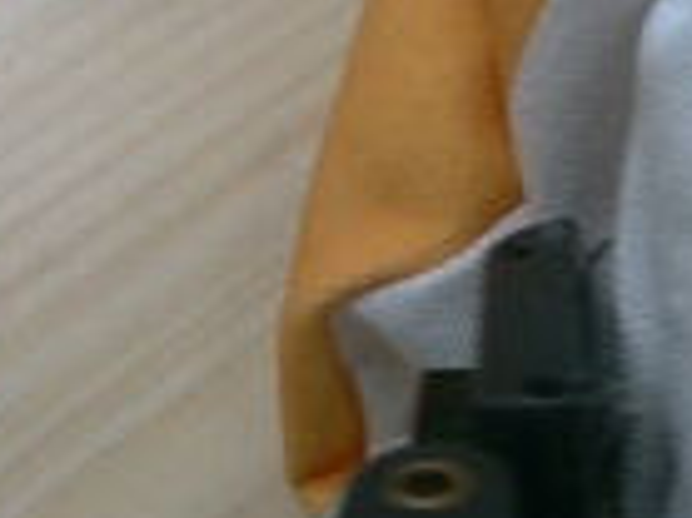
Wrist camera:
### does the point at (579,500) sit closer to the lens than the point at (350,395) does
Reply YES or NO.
YES

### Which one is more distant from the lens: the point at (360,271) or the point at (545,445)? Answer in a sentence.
The point at (360,271) is further away.

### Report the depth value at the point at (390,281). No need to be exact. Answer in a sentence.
It's roughly 13 cm from the lens.

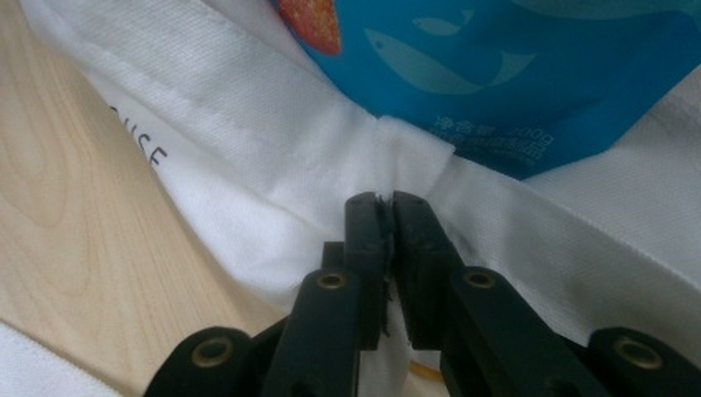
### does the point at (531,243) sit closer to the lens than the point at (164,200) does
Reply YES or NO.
YES

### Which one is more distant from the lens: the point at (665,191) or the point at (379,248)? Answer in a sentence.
The point at (665,191) is further away.

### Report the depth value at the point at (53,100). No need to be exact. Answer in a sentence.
It's roughly 16 cm from the lens.

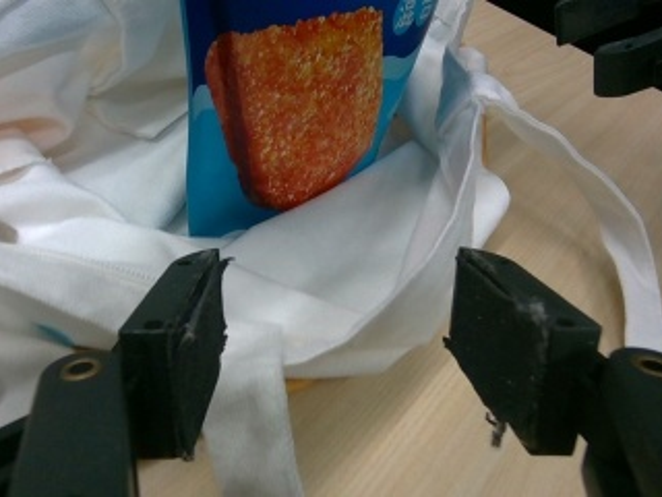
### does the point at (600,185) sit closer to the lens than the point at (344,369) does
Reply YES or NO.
NO

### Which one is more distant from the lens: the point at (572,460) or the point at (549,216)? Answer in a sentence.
The point at (549,216) is further away.

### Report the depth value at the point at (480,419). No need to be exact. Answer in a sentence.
It's roughly 19 cm from the lens.

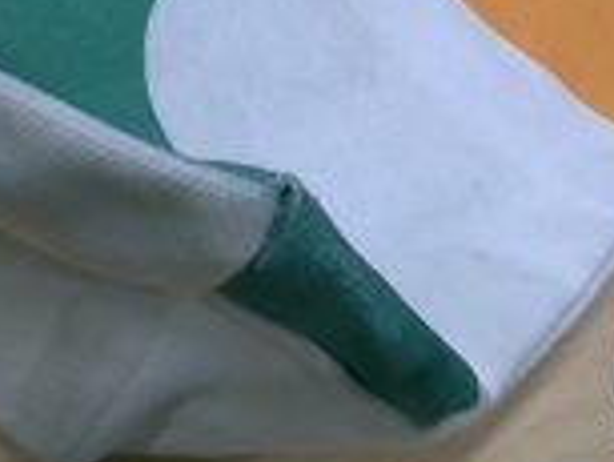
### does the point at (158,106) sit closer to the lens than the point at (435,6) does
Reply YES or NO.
YES

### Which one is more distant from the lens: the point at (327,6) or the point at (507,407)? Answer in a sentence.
The point at (327,6) is further away.

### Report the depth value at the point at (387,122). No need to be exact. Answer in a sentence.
It's roughly 20 cm from the lens.

